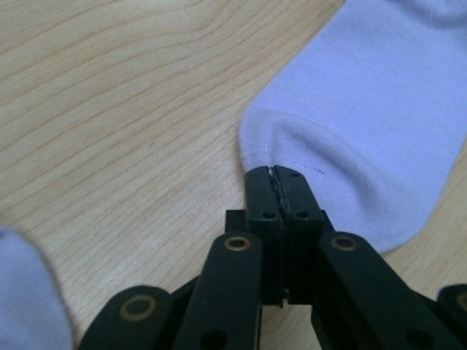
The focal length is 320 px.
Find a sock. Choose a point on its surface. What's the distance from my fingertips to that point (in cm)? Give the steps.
Where the fingertips would meet: pixel (265, 196), depth: about 11.4 cm
Sock: pixel (361, 117), depth: about 13.4 cm
Forward = object depth - fingertip depth = 13.4 - 11.4 = 2.0 cm
Right of the fingertips: about 4.2 cm
Down from the fingertips: about -3.2 cm
Distance = sqrt(forward^2 + right^2 + down^2) = sqrt(2.0^2 + 4.2^2 + (-3.2)^2) = 5.6 cm
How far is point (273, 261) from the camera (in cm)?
7.7
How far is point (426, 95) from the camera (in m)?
0.142
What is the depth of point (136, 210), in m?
0.113
